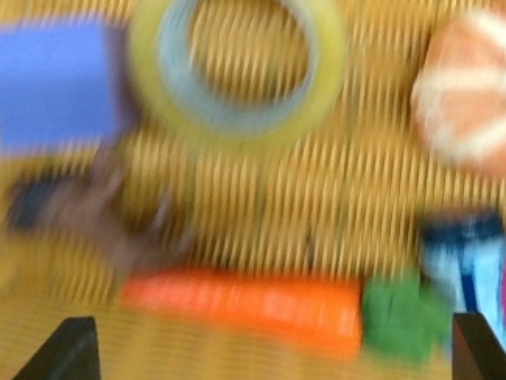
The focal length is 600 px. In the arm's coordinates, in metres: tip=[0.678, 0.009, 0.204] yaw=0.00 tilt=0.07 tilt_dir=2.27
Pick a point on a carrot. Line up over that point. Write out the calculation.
Carrot: at (310, 312)
Spot straight below the gripper: (310, 185)
Gap right in the image ≈ 0.000 m
Gap up in the image ≈ -0.064 m
Image right, in the arm's axes = (cos(yaw), sin(yaw)) = (cos(0.00), sin(0.00)) = (1.000, 0.000)
Image up, in the arm's axes = (-sin(yaw), cos(yaw)) = (0.000, 1.000)
Move = gap right × image right + gap up × image up = 0.000 × (1.000, 0.000) + (-0.064) × (0.000, 1.000) = (0.000, -0.064) m
Goal = tip + move = (0.678, 0.009) + (0.000, -0.064) = (0.678, -0.055) m
Length of the move = √(0.000² + (-0.064)²) = 0.064 m
Lined up before the move (within 0.02 m)? 0.064 ≥ 0.02, so no
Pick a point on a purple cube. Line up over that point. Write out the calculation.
Purple cube: at (55, 73)
Spot straight below the gripper: (310, 185)
Gap right in the image ≈ -0.121 m
Gap up in the image ≈ 0.068 m
Image right, in the arm's axes = (cos(yaw), sin(yaw)) = (cos(0.00), sin(0.00)) = (1.000, 0.000)
Image up, in the arm's axes = (-sin(yaw), cos(yaw)) = (0.000, 1.000)
Move = gap right × image right + gap up × image up = -0.121 × (1.000, 0.000) + 0.068 × (0.000, 1.000) = (-0.121, 0.068) m
Goal = tip + move = (0.678, 0.009) + (-0.121, 0.068) = (0.557, 0.077) m
Length of the move = √((-0.121)² + 0.068²) = 0.139 m
Lined up before the move (within 0.02 m)? 0.139 ≥ 0.02, so no
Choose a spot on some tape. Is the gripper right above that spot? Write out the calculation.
Tape: at (168, 86)
Spot straight below the gripper: (310, 185)
Gap right in the image ≈ -0.071 m
Gap up in the image ≈ 0.060 m
Image right, in the arm's axes = (cos(yaw), sin(yaw)) = (cos(0.00), sin(0.00)) = (1.000, 0.000)
Image up, in the arm's axes = (-sin(yaw), cos(yaw)) = (0.000, 1.000)
Move = gap right × image right + gap up × image up = -0.071 × (1.000, 0.000) + 0.060 × (0.000, 1.000) = (-0.071, 0.060) m
Goal = tip + move = (0.678, 0.009) + (-0.071, 0.060) = (0.607, 0.069) m
Length of the move = √((-0.071)² + 0.060²) = 0.093 m
Lined up (within 0.02 m)? 0.093 ≥ 0.02, so no
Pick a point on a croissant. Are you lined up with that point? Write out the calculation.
Croissant: at (474, 112)
Spot straight below the gripper: (310, 185)
Gap right in the image ≈ 0.085 m
Gap up in the image ≈ 0.045 m
Image right, in the arm's axes = (cos(yaw), sin(yaw)) = (cos(0.00), sin(0.00)) = (1.000, 0.000)
Image up, in the arm's axes = (-sin(yaw), cos(yaw)) = (0.000, 1.000)
Move = gap right × image right + gap up × image up = 0.085 × (1.000, 0.000) + 0.045 × (0.000, 1.000) = (0.085, 0.045) m
Goal = tip + move = (0.678, 0.009) + (0.085, 0.045) = (0.763, 0.054) m
Length of the move = √(0.085² + 0.045²) = 0.096 m
Lined up (within 0.02 m)? 0.096 ≥ 0.02, so no
